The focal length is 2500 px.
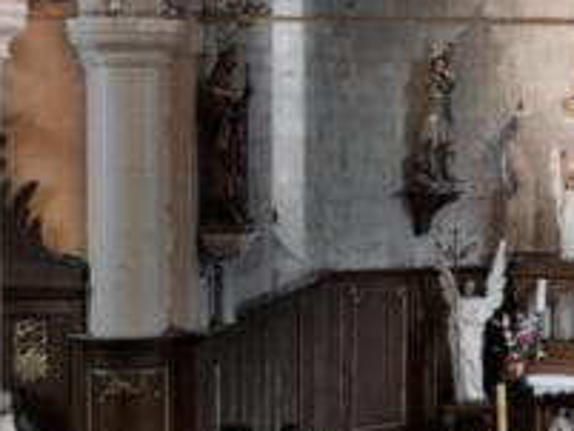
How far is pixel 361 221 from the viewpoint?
24.4 m

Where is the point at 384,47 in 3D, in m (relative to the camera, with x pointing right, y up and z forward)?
(0.94, 1.64, 24.56)

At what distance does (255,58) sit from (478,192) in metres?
4.00

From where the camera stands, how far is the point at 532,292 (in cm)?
2423

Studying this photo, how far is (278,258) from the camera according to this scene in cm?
2259

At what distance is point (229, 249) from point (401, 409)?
6.03 meters

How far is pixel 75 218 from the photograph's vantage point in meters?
18.0

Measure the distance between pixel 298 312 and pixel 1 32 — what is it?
35.4 feet

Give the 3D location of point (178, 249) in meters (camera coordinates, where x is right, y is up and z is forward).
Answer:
(-0.76, -0.24, 18.13)

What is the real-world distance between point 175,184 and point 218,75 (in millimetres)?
950

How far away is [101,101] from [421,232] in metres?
7.62

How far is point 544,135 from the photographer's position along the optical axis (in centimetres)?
2540

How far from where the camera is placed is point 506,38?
25.2 meters

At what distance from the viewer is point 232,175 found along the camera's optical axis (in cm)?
1882

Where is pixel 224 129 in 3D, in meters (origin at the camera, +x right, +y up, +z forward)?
(-0.45, 0.63, 18.81)

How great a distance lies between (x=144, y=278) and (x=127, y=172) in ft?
2.41

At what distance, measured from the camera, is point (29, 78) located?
1799cm

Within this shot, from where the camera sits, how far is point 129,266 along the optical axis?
1748 cm
